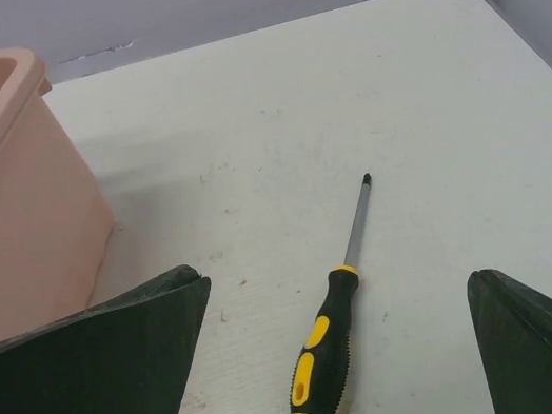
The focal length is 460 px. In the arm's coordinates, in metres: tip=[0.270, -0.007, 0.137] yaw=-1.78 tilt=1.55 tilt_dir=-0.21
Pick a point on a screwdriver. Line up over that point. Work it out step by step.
Screwdriver: at (323, 351)
Spot straight below the gripper: (376, 408)
Offset right in the picture ≈ -0.026 m
Offset up in the picture ≈ 0.024 m
Picture right, in the arm's axes = (cos(yaw), sin(yaw)) = (cos(-1.78), sin(-1.78)) = (-0.208, -0.978)
Picture up, in the arm's axes = (-sin(yaw), cos(yaw)) = (0.978, -0.208)
Move = offset right × picture right + offset up × picture up = -0.026 × (-0.208, -0.978) + 0.024 × (0.978, -0.208) = (0.029, 0.020) m
Goal = tip + move = (0.270, -0.007) + (0.029, 0.020) = (0.299, 0.013) m
Length of the move = √(0.029² + 0.020²) = 0.035 m
Lined up before the move (within 0.02 m)? 0.035 ≥ 0.02, so no
